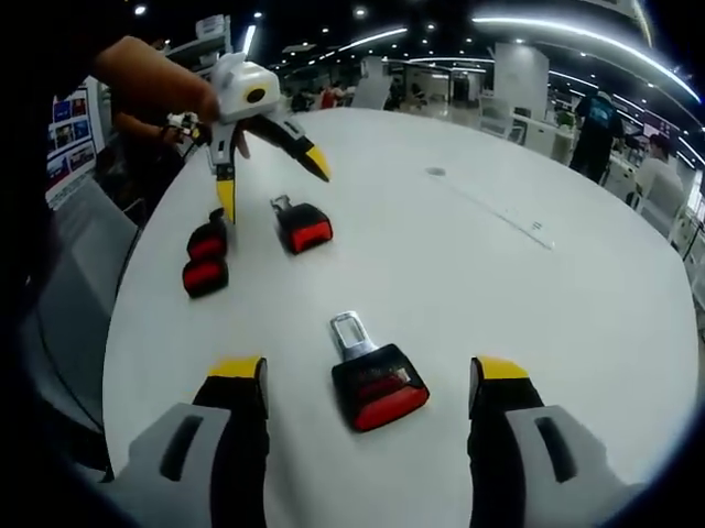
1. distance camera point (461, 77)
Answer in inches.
It's about 143.8 in away.
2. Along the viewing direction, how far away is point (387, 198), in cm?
33.1 cm.
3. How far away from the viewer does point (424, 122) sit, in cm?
Point (424, 122) sits about 90.5 cm away.
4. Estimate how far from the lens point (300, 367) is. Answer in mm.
152 mm or so.
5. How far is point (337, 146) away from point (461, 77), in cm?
Straight line: 540.1 cm.
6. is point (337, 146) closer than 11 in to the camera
No.
